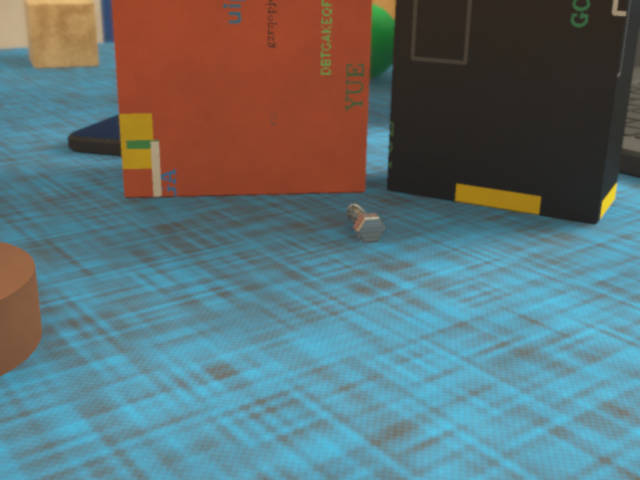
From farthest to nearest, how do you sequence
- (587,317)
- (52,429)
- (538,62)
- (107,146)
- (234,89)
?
(107,146), (234,89), (538,62), (587,317), (52,429)

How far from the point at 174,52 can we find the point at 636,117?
0.262 meters

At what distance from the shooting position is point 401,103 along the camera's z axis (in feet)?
1.103

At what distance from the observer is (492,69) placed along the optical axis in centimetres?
31.4

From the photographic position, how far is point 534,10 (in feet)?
0.986

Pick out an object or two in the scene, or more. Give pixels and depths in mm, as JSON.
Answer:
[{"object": "bolt", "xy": [365, 224], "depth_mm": 287}]

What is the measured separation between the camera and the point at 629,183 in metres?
0.369

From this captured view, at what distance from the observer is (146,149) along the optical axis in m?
0.329

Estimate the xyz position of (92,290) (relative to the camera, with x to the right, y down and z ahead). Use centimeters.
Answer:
(-6.8, 1.5, 24.7)

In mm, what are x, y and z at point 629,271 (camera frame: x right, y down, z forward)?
(101, 10, 269)

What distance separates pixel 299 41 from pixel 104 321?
0.485ft

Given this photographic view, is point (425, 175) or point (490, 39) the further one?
point (425, 175)

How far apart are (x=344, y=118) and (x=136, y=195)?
9.0 cm

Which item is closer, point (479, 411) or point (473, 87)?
point (479, 411)

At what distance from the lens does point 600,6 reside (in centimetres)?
28.9

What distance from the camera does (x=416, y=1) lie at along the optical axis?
0.321m

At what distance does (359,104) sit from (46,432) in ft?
0.656

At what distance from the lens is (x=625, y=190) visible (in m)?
0.359
